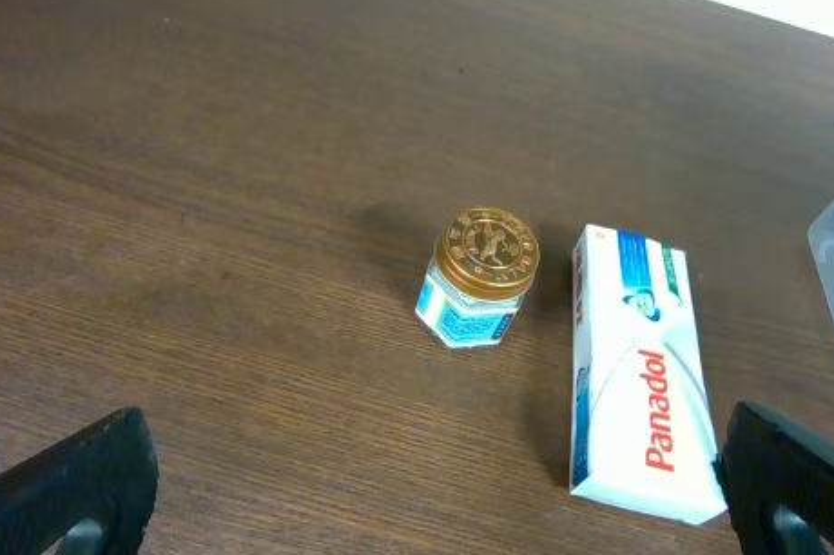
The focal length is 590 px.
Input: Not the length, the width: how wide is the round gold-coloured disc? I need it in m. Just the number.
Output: 0.038
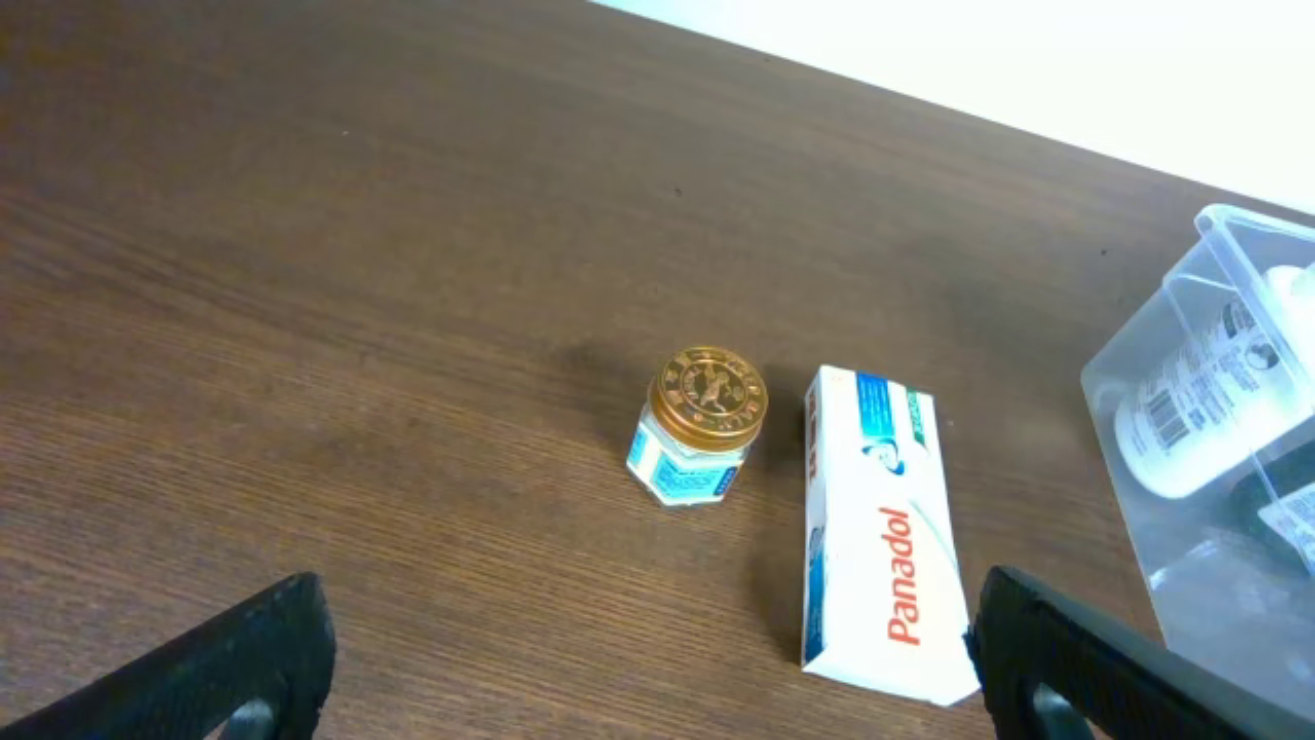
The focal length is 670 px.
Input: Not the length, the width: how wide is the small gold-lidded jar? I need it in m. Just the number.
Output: 0.036
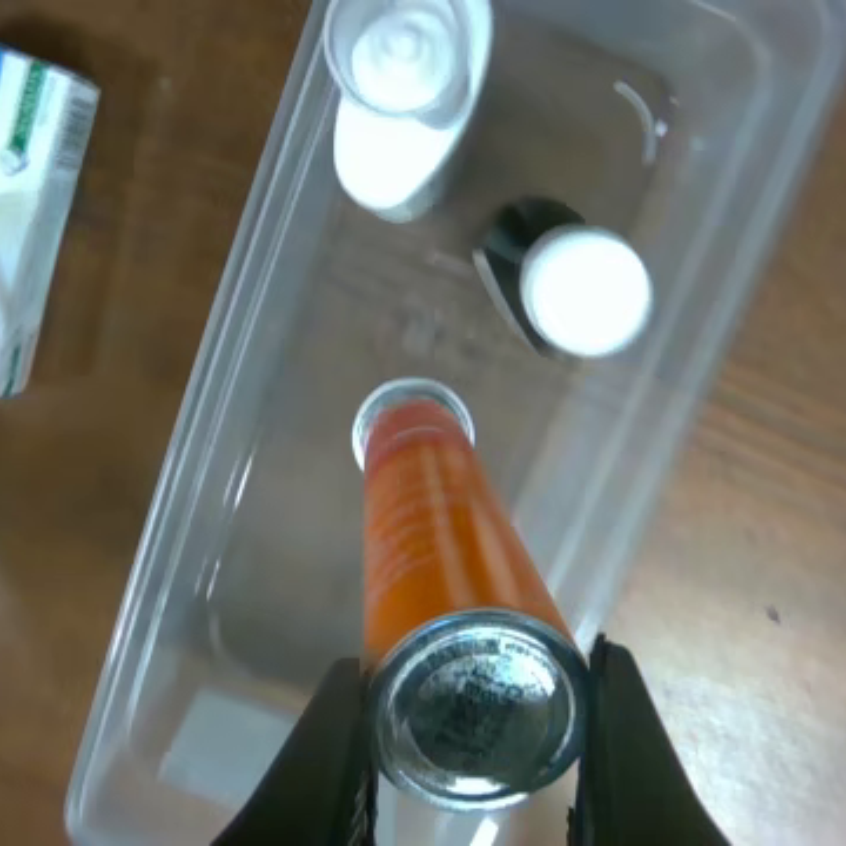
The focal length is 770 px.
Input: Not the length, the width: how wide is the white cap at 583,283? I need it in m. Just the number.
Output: 0.031
